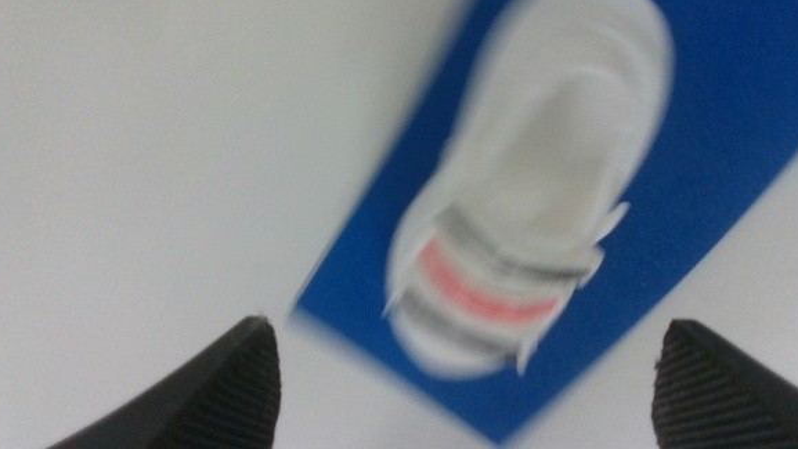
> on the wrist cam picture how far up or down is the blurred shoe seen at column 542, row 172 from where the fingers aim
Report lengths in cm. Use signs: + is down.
-1.6
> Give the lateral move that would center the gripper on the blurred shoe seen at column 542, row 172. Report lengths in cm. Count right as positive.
+2.8
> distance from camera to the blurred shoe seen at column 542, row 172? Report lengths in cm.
18.6
